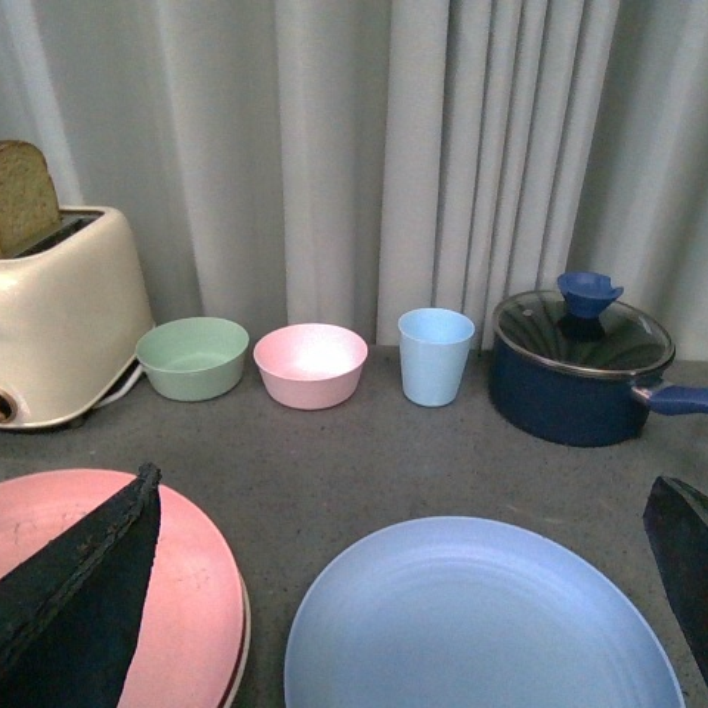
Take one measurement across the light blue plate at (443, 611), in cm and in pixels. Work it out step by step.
Real span ~ 21.0 cm
Opposite edges: (298, 612), (637, 612)
Span in the image = 637 - 298 = 339 px
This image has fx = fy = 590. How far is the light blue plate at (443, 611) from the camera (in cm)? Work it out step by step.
Depth = focal length * real span / span in the image = 590 * 21.0 / 339 = 36.5 cm
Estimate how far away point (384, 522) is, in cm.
46.6
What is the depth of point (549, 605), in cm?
38.8
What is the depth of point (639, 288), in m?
0.653
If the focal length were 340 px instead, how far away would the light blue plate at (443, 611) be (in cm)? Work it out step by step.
Depth = focal length * real span / span in the image = 340 * 21.0 / 339 = 21.1 cm
